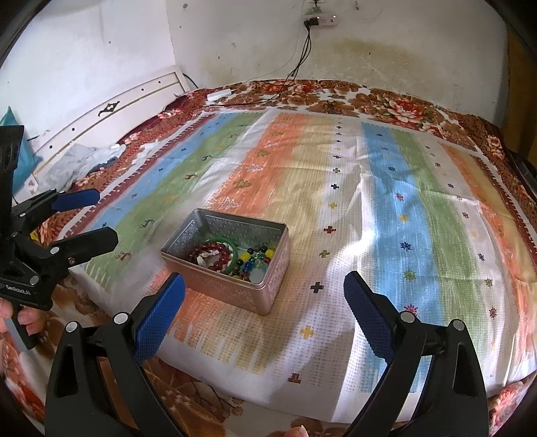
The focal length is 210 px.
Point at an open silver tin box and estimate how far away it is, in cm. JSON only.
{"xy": [235, 295], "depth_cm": 21.5}
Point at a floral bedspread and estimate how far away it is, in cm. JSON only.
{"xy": [386, 101], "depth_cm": 72.8}
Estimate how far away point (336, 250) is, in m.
0.27
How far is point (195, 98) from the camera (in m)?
1.00
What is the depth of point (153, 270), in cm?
28.1
